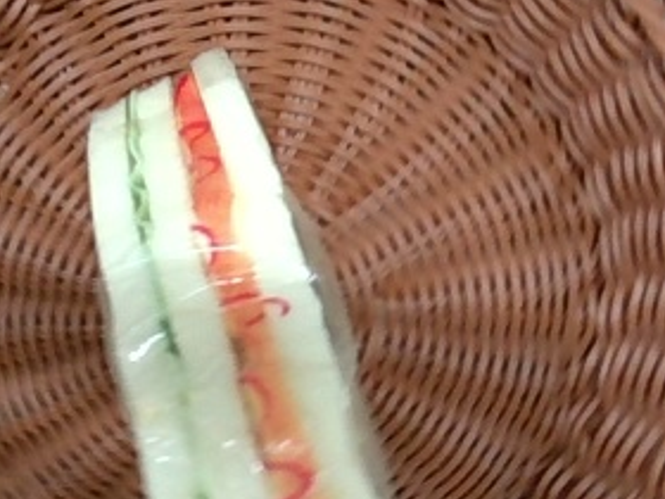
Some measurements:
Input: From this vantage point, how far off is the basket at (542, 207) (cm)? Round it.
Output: 29 centimeters
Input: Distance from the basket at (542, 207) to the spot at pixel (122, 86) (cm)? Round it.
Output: 13 centimeters
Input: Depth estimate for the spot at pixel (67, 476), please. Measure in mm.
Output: 296 millimeters
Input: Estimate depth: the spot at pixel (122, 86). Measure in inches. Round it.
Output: 11 inches
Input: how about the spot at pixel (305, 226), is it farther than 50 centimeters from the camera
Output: nope
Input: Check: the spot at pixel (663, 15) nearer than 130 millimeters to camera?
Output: nope
